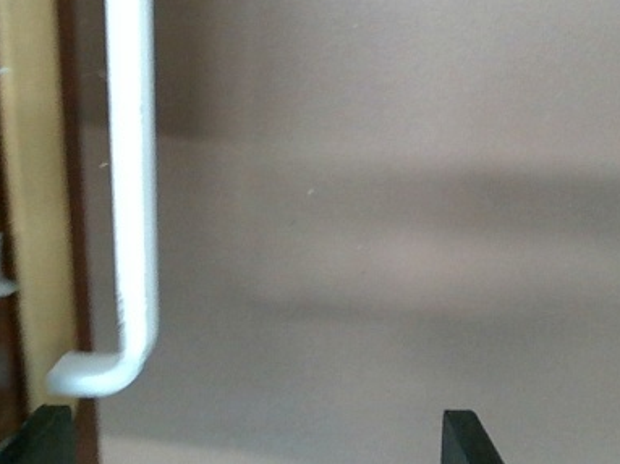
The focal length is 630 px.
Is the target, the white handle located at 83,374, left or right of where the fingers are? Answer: left
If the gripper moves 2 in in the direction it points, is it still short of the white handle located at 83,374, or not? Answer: no
